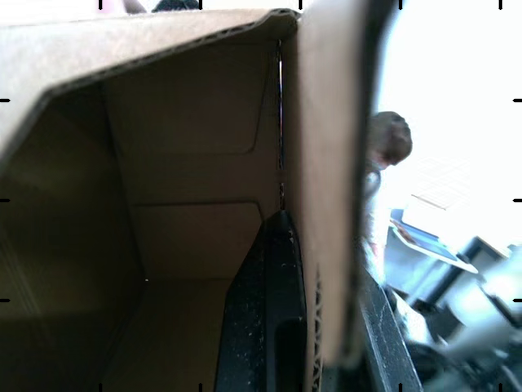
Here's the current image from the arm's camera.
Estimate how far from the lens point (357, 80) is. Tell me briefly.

Somewhere near 4.7 cm.

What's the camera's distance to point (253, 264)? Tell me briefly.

Estimated at 7.1 cm.

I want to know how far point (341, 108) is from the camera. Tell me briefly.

I'd say 5.2 cm.

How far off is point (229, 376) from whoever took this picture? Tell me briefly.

Approximately 5.2 cm.

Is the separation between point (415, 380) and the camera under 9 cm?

yes

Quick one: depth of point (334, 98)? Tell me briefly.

Depth: 5.5 cm.

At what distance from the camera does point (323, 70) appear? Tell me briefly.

Looks like 6.0 cm.

